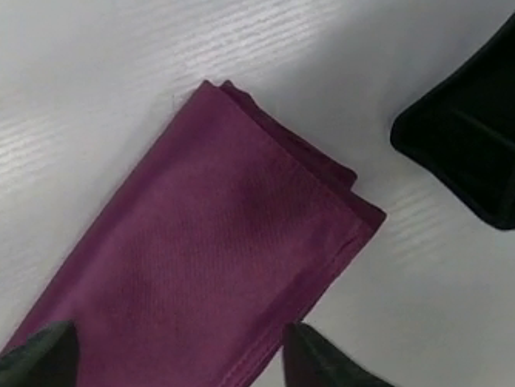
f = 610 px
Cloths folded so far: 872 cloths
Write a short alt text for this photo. Folded cloth on a pale surface
Find the depth of the spot near (199, 275). Measure in millimetres. approx. 245mm
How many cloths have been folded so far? 872 cloths
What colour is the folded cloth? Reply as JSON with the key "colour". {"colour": "maroon"}
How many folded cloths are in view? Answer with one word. One
Hey, is the hand aimed at the spot near (199, 275) to within about 40mm? Return a boolean. false
